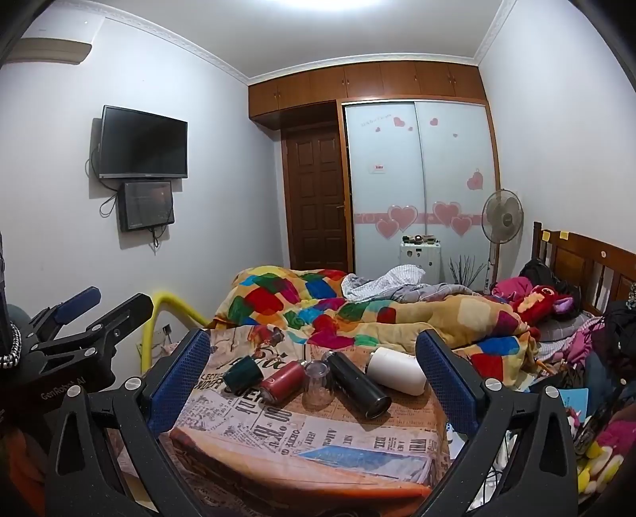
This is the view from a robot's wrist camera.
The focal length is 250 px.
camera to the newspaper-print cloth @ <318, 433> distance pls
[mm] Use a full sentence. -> The newspaper-print cloth @ <318, 433> lies at roughly 393 mm from the camera.
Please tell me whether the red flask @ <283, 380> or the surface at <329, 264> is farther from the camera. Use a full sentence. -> In this photo, of the red flask @ <283, 380> and the surface at <329, 264>, the more distant one is the surface at <329, 264>.
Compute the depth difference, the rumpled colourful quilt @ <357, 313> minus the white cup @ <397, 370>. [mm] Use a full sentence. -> How much farther the rumpled colourful quilt @ <357, 313> is than the white cup @ <397, 370> from the camera: 568 mm.
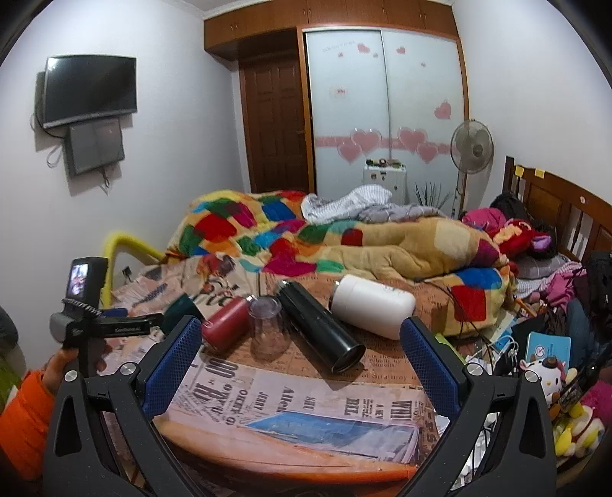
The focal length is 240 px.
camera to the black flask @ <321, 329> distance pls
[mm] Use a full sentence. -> The black flask @ <321, 329> lies at roughly 340 mm from the camera.
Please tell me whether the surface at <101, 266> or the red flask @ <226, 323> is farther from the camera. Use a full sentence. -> In this photo, of the surface at <101, 266> and the red flask @ <226, 323>, the more distant one is the red flask @ <226, 323>.
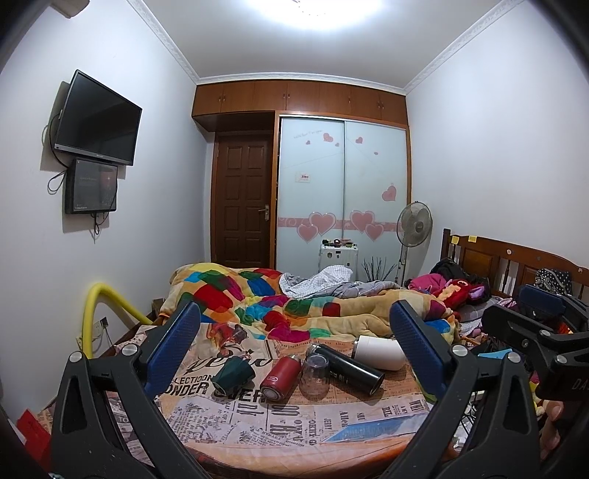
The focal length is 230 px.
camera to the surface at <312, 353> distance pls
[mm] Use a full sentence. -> The surface at <312, 353> lies at roughly 518 mm from the camera.
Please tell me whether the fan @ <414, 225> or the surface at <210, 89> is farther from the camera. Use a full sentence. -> In this photo, of the fan @ <414, 225> and the surface at <210, 89>, the more distant one is the surface at <210, 89>.
